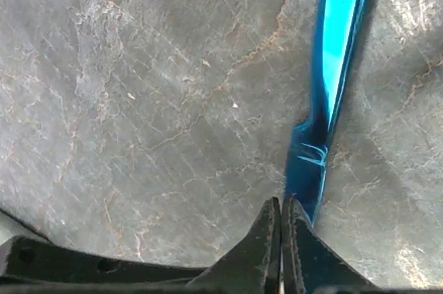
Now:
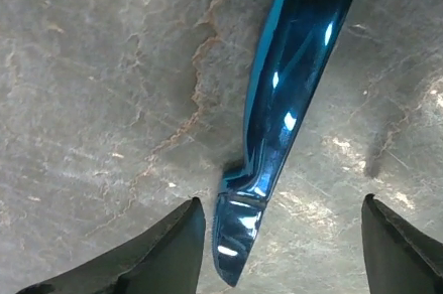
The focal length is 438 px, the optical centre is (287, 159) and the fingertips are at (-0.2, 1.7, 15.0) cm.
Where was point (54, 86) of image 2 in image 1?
out of view
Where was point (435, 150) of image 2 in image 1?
out of view
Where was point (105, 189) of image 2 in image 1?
[185, 98]
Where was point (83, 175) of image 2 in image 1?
[174, 79]
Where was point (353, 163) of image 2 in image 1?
[379, 114]
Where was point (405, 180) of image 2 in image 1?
[417, 145]
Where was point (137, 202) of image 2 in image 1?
[203, 119]
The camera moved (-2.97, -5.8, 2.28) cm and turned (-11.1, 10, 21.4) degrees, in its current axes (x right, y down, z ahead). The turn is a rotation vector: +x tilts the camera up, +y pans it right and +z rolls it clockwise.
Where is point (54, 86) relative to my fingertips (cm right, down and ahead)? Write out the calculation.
In image 1: out of view, so can't triangulate
Depth ≈ 13.6 cm
Right of the camera = (x − centre x) × depth / focal length = (54 − 287) × 13.6 / 438 = -7.2 cm
Down from the camera = (y − centre y) × depth / focal length = (86 − 159) × 13.6 / 438 = -2.3 cm
Offset = (right, down, depth) − fingertips = (-7.2, -2.3, 13.6) − (-0.2, 1.7, 15.0) = (-7.0, -4.0, -1.4) cm
Would closing now pinch that exact spot? no
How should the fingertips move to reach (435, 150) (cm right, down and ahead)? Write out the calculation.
In image 1: out of view, so can't triangulate
Depth ≈ 13.3 cm
Right of the camera = (x − centre x) × depth / focal length = (435 − 287) × 13.3 / 438 = 4.5 cm
Down from the camera = (y − centre y) × depth / focal length = (150 − 159) × 13.3 / 438 = -0.3 cm
Offset = (right, down, depth) − fingertips = (4.5, -0.3, 13.3) − (-0.2, 1.7, 15.0) = (4.7, -2.0, -1.7) cm
Would closing now pinch that exact spot? no
